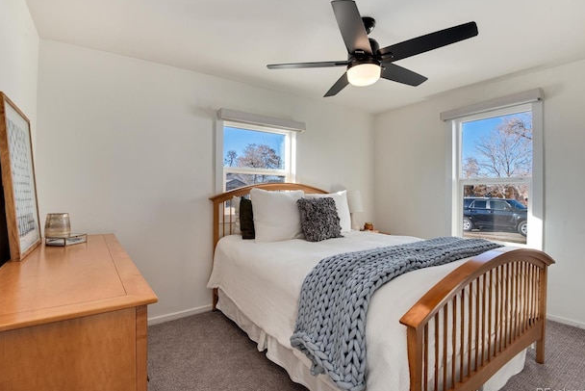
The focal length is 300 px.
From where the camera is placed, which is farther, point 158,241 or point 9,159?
point 158,241

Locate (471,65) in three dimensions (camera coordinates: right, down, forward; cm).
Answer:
(163, -117, 269)

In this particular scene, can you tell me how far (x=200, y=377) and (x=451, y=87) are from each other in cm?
355

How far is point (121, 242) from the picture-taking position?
97.9 inches

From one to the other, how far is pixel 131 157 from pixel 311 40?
5.78ft

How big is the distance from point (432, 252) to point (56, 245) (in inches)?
87.7

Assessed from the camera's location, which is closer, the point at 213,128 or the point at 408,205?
the point at 213,128

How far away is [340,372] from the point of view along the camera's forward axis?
123 centimetres

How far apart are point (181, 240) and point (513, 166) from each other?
3376 mm

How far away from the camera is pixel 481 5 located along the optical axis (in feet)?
5.98

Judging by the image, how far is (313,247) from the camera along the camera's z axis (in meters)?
2.38

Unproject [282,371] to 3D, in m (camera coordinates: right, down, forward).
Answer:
(-0.07, 1.14, 1.93)

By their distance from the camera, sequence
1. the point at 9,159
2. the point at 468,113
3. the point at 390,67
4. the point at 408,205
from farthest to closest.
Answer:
the point at 408,205
the point at 468,113
the point at 390,67
the point at 9,159

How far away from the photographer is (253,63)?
264cm

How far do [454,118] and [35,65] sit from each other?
12.7ft

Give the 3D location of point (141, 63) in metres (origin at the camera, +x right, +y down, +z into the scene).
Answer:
(-1.32, -1.16, 2.58)

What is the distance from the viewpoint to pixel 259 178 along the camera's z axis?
3.30 m

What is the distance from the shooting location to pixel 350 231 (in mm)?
3218

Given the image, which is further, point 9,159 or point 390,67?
point 390,67

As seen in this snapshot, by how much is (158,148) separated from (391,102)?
2802 mm

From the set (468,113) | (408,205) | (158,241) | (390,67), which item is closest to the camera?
(390,67)

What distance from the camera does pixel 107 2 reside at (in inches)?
71.2

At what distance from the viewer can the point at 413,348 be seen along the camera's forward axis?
1.10 meters
